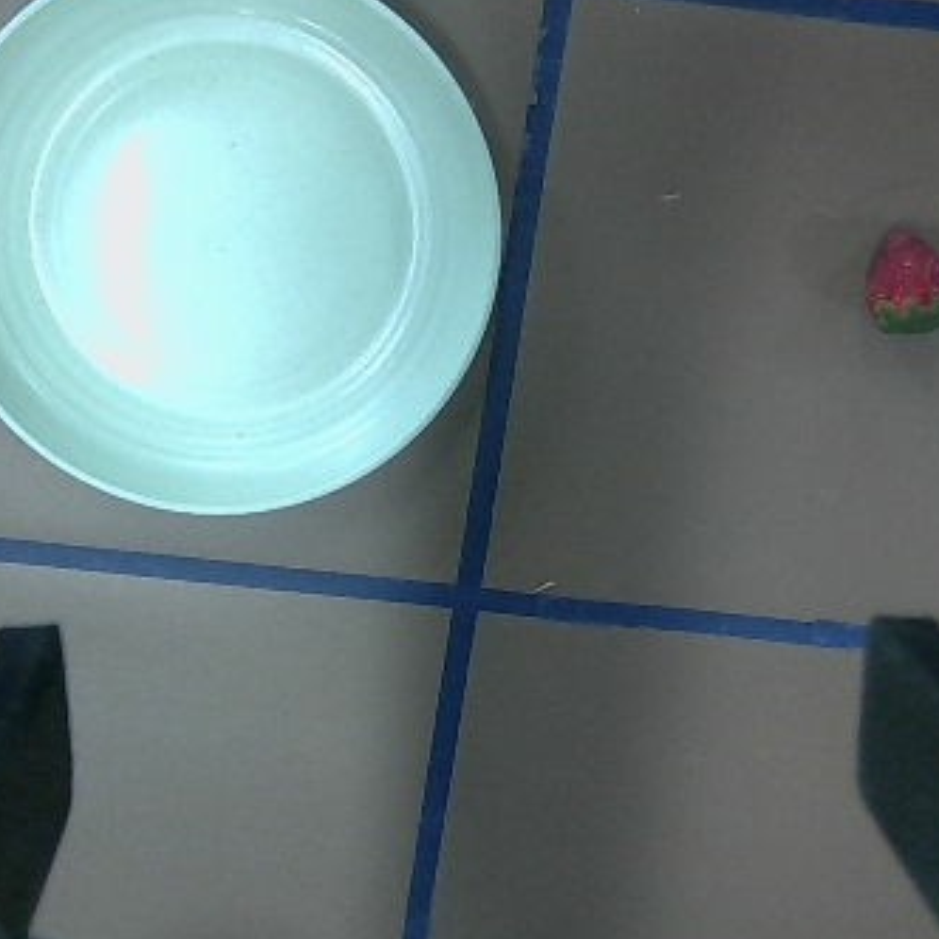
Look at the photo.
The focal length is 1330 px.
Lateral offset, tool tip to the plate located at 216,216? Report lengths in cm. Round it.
7 to the left
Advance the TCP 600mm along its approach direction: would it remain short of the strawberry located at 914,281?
Nope.
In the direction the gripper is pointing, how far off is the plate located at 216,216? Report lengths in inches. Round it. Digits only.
12
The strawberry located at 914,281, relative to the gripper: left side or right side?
right
